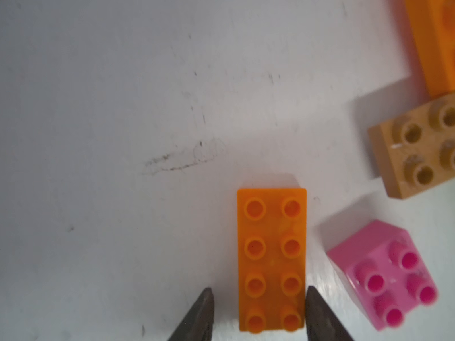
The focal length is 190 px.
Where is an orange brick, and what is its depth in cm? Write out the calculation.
Position in the image: (272, 210)
Endpoints: (238, 261), (305, 260)
Size in pixels = √((305 - 238)² + (261 - 260)²) = 67 px
Actual size ≈ 2.8 cm
Depth = focal length · actual size / size in pixels = 190 · 2.8 / 67 = 7.9 cm
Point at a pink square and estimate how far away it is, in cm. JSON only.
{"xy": [384, 274], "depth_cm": 7.7}
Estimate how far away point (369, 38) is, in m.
0.085
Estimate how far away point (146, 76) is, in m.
0.083
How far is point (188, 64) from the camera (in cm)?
8.4
